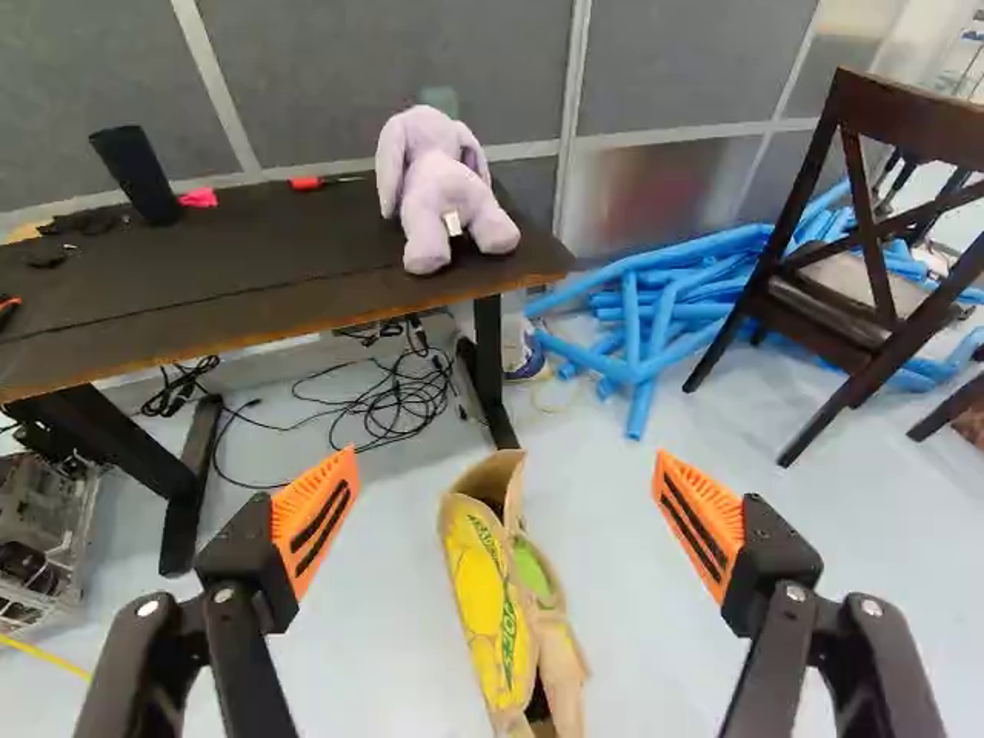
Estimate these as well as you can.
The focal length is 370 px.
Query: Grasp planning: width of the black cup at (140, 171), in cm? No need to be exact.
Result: Close to 8 cm.
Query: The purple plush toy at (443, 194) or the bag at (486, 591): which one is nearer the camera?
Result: The purple plush toy is nearer the lens.
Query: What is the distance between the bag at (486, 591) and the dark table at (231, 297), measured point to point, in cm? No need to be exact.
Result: Around 69 cm.
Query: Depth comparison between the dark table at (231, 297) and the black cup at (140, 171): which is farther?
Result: The black cup lies farther out.
